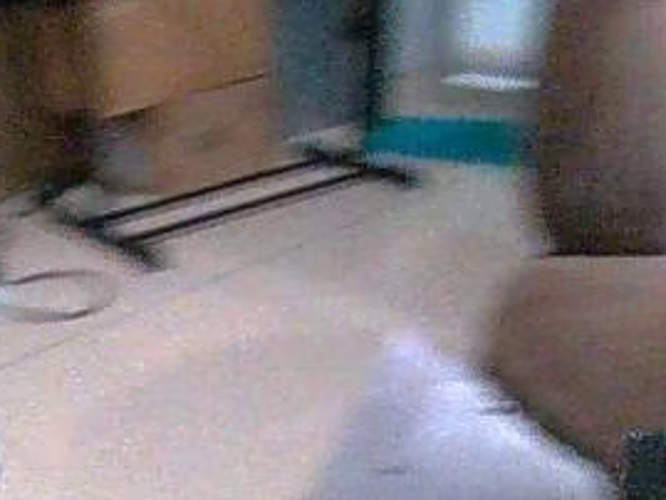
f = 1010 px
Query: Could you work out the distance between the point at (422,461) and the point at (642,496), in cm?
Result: roughly 52.6 cm
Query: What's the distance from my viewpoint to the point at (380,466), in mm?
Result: Depth: 642 mm.
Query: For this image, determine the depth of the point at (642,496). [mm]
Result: The depth is 100 mm.
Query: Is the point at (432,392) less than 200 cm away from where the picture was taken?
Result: Yes.
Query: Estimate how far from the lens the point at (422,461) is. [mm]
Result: It's about 615 mm away.
